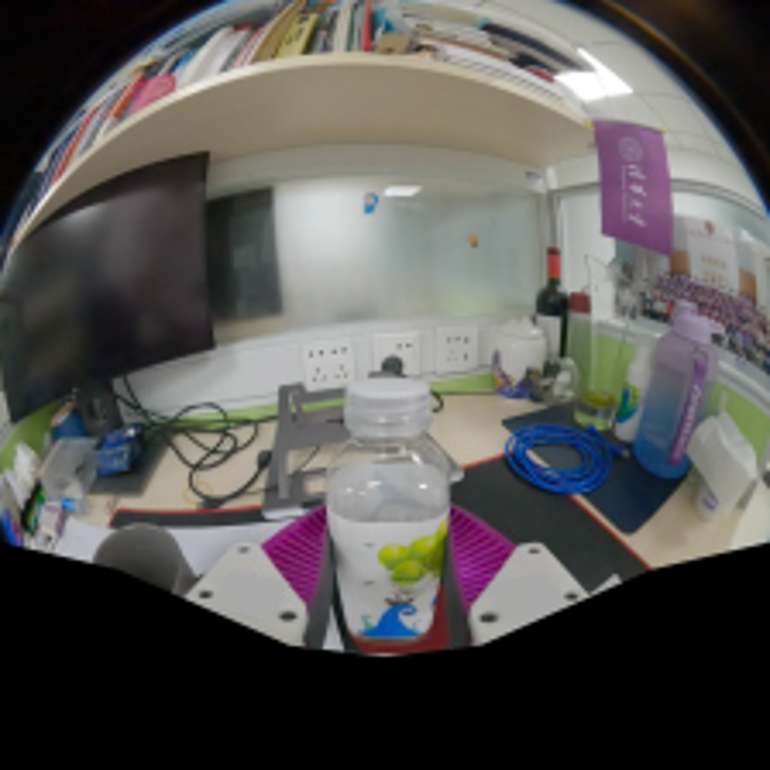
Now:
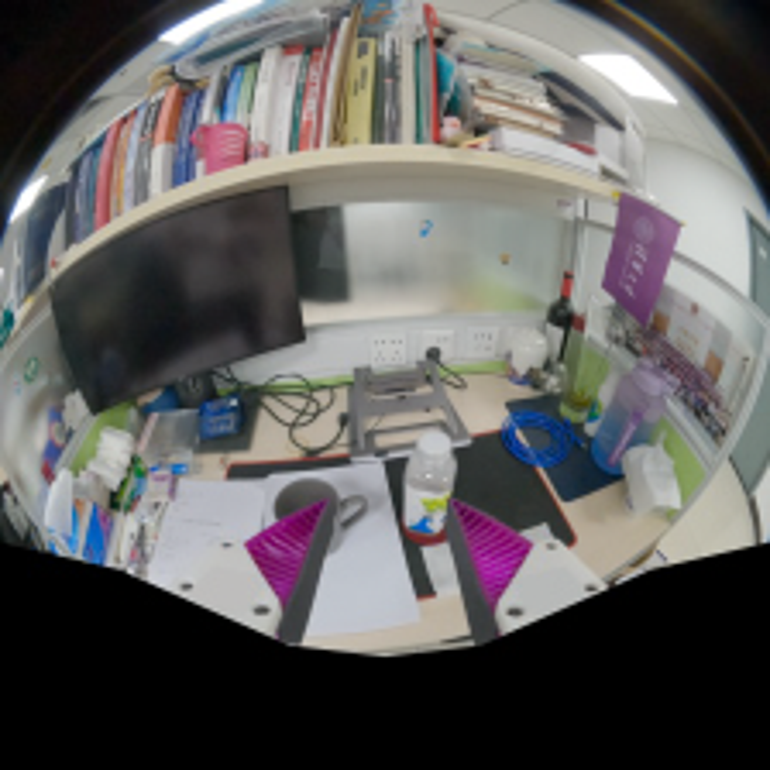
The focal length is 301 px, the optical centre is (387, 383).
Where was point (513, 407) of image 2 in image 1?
[514, 424]
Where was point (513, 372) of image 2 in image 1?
[505, 381]
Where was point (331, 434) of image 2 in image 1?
[245, 479]
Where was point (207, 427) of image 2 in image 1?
[103, 462]
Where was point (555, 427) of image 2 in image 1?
[580, 439]
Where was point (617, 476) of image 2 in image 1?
[681, 476]
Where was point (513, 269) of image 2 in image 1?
[484, 256]
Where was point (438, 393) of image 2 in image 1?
hidden
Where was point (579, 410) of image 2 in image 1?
[603, 413]
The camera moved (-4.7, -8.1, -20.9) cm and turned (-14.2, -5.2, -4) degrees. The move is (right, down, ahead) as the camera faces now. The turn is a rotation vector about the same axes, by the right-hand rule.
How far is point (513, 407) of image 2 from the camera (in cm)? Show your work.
Match in image 1: (514, 424)
Lens distortion: too large to triangulate
Estimated depth ≈ 62.9 cm
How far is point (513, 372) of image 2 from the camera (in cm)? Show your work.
Match in image 1: (505, 381)
Lens distortion: too large to triangulate
Estimated depth ≈ 66.5 cm
